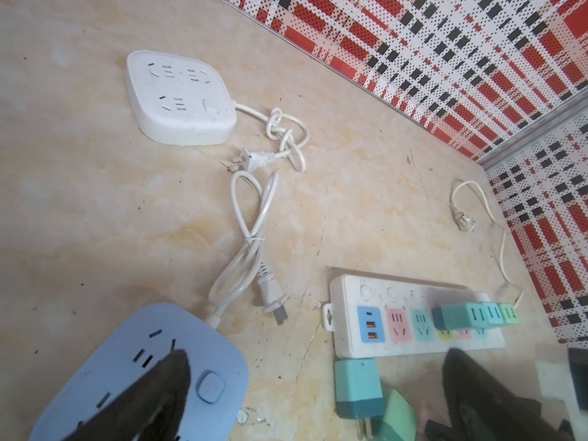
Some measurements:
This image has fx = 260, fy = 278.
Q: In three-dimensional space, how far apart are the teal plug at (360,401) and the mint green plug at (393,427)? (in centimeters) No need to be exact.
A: Roughly 4 centimeters in a straight line.
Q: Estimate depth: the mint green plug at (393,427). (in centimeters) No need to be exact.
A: It's 24 centimeters away.
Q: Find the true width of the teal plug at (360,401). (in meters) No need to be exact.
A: Approximately 0.04 meters.
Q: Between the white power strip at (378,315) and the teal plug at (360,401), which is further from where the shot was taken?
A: The white power strip is more distant.
